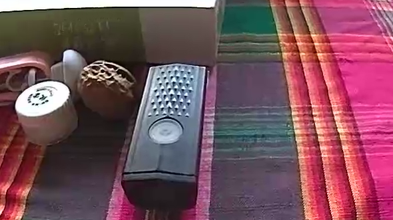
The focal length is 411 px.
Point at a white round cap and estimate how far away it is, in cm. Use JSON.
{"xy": [44, 111], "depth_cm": 17.5}
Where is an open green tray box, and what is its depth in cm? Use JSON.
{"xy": [64, 12], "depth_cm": 20.7}
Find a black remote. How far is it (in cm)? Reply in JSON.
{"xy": [168, 131], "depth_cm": 15.5}
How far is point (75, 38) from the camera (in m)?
0.219
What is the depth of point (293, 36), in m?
0.233
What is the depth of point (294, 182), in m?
0.158
